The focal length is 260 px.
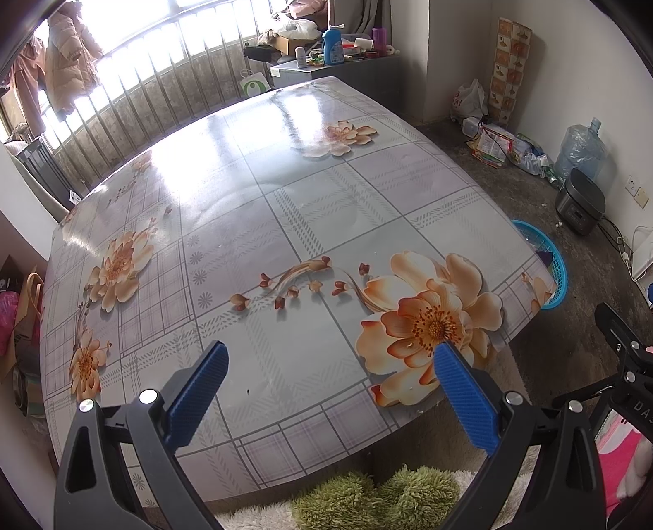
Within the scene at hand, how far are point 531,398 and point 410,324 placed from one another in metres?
0.70

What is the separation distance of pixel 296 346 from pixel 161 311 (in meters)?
0.13

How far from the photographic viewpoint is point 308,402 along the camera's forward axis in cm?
14.2

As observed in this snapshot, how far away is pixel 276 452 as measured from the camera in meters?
0.12

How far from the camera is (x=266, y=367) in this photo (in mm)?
158

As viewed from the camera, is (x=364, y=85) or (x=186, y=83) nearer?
(x=364, y=85)

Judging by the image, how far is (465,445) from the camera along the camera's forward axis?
129 mm

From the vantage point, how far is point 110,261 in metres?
0.24

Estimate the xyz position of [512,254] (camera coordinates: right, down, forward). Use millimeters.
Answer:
(168, -12, 185)

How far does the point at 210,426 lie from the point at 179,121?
242.1 cm

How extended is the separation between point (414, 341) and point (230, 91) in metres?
2.44

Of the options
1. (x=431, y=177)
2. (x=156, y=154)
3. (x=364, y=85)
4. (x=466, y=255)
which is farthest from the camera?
(x=364, y=85)

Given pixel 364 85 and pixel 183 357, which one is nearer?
pixel 183 357

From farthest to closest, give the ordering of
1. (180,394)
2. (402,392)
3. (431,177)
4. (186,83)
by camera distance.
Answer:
(186,83) → (431,177) → (402,392) → (180,394)

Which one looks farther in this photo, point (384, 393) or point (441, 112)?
point (441, 112)

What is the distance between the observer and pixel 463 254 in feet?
0.62

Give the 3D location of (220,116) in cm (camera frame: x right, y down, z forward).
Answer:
(-20.8, -29.5, 40.9)

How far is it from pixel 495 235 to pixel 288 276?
0.628 feet

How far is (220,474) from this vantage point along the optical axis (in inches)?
4.55

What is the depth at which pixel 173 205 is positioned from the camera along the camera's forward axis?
274 mm

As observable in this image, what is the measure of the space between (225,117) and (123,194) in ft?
0.78

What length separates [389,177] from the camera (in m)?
0.25

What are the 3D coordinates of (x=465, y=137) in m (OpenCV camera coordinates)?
(0.774, -0.724, 1.139)
